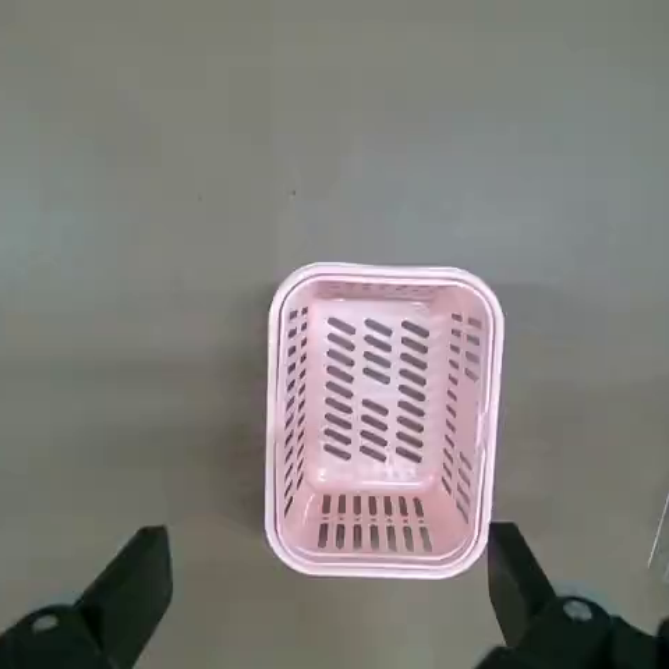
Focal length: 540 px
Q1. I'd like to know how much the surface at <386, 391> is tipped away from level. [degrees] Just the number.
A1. 1

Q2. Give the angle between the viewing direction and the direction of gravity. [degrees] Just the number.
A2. 6

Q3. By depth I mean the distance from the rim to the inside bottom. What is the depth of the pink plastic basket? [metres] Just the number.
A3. 0.152

